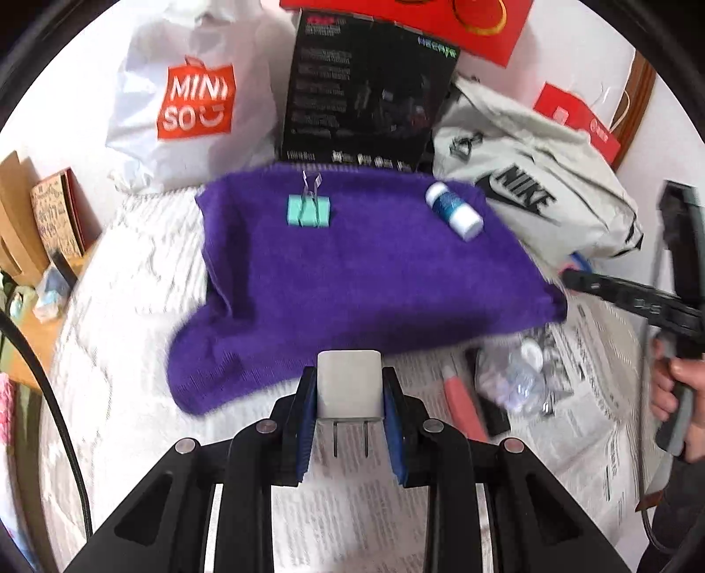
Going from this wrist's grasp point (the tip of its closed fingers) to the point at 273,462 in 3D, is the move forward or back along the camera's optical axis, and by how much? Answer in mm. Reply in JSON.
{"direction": "back", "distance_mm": 62}

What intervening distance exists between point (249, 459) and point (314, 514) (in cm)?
10.5

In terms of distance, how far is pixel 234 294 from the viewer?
0.182m

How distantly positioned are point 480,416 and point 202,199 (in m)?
0.318

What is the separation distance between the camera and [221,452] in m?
0.070

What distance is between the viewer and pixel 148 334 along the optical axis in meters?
0.168

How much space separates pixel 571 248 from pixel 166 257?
511mm

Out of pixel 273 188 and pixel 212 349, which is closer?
pixel 212 349

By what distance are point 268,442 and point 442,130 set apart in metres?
0.437

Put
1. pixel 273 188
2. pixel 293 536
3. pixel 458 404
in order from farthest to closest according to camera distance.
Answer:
pixel 273 188 > pixel 458 404 > pixel 293 536

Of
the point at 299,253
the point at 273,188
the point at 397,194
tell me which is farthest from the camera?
the point at 397,194

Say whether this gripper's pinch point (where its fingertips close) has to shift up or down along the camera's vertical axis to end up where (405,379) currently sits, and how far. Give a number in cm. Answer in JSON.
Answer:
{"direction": "down", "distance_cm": 2.0}

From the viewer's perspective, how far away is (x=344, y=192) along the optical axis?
0.296 m

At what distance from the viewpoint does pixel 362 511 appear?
0.130 meters

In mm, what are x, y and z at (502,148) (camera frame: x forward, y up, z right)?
(299, 231, 225)

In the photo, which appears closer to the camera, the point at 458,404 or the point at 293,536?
the point at 293,536

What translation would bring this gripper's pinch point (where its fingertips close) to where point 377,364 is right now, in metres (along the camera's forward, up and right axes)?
(-0.026, 0.012, 0.012)

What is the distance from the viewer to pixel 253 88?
0.656ft

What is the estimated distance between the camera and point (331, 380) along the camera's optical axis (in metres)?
0.102

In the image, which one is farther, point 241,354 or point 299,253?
point 299,253

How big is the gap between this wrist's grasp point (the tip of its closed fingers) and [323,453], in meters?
0.063

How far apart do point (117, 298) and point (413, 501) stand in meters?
0.288

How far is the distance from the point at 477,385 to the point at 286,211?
0.241 metres

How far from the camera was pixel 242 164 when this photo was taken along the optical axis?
28.8 centimetres

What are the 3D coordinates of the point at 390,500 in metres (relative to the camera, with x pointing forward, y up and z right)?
(0.137, -0.123, 0.027)

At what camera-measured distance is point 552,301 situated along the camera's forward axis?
0.758 feet

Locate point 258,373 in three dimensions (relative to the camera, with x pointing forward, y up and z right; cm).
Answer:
(15.9, -4.2, -5.6)
